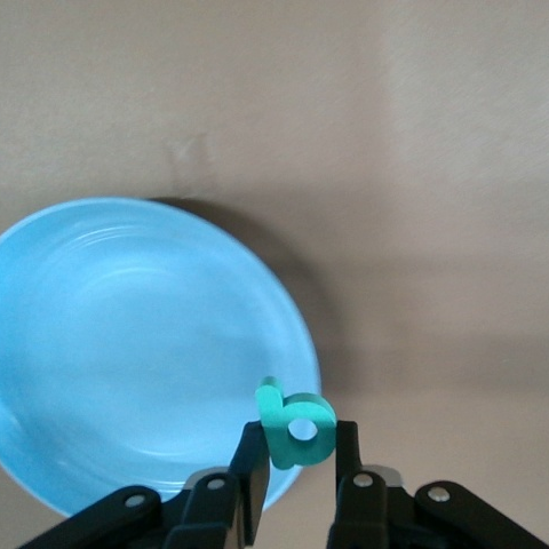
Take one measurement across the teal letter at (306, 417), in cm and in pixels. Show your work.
Physical size ≈ 2.5 cm
Edges: (263, 426), (334, 412)
Size in pixels = √((334 - 263)² + (426 - 412)²) = 72 px
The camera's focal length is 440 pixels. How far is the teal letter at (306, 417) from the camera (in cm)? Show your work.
Depth = focal length · physical size / size in pixels = 440 · 2.5 / 72 = 15.3 cm
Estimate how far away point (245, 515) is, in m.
0.125
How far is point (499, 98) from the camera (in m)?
0.207
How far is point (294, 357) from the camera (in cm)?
23.4
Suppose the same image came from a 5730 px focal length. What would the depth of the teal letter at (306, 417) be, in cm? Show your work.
Depth = focal length · physical size / size in pixels = 5730 · 2.5 / 72 = 199.0 cm
